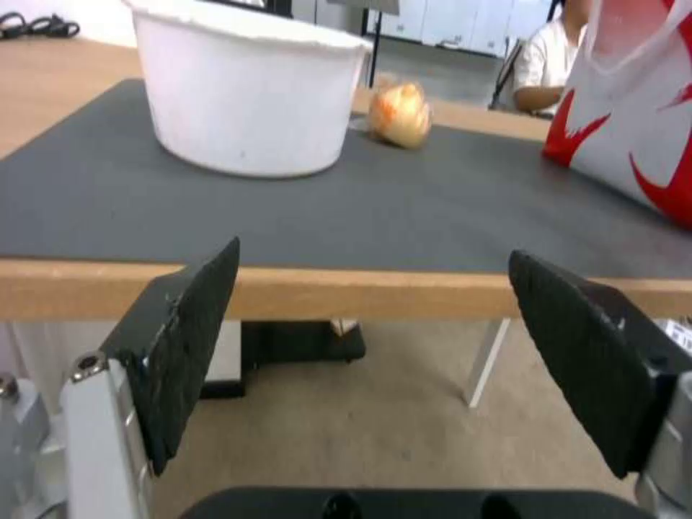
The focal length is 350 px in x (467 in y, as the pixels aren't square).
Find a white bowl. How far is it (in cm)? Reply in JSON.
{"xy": [251, 89], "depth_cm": 28.0}
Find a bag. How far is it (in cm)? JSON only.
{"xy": [620, 127], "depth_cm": 45.3}
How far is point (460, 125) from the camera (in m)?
0.68
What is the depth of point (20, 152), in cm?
28.8
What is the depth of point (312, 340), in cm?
128.9
